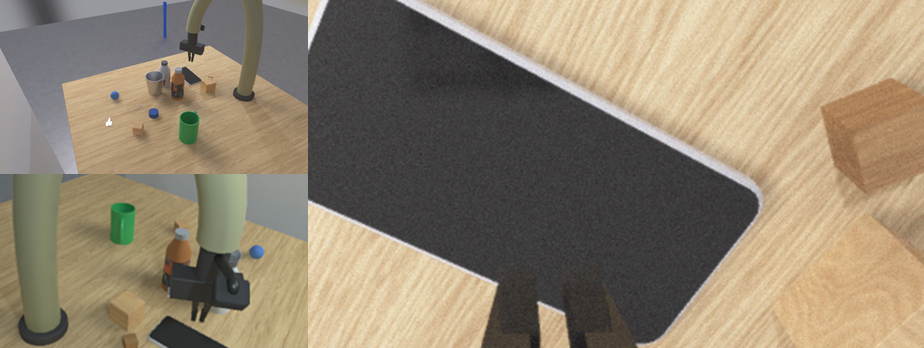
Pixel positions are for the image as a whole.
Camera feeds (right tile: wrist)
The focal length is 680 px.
Q: If I'm looking through this camera, how far away is the block located at (896, 320)?
A: 22 centimeters.
Q: If I'm looking through this camera, how far away is the cube located at (882, 135)?
A: 22 centimeters.
Q: If I'm looking through this camera, how far away is the phone located at (497, 160)?
A: 22 centimeters.
Q: If I'm looking through this camera, how far away is the point at (556, 37)?
A: 22 centimeters.
Q: If I'm looking through this camera, how far away is the point at (344, 304)?
A: 25 centimeters.
Q: If I'm looking through this camera, how far away is the point at (488, 83)?
A: 21 centimeters.
Q: distance from camera to the point at (793, 143)?
A: 25 centimeters.
Q: What depth would a depth sensor at the camera report for the point at (739, 170)?
A: 25 centimeters.
